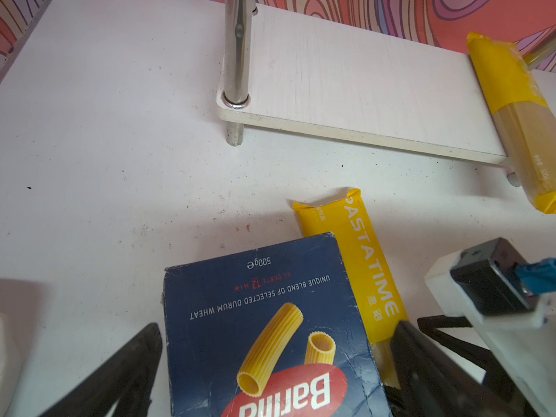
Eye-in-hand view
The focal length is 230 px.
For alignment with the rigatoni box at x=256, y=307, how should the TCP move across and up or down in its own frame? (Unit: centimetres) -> Left by 1.2 centimetres, down by 5.3 centimetres.
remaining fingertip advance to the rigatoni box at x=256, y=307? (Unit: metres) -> 0.061 metres.
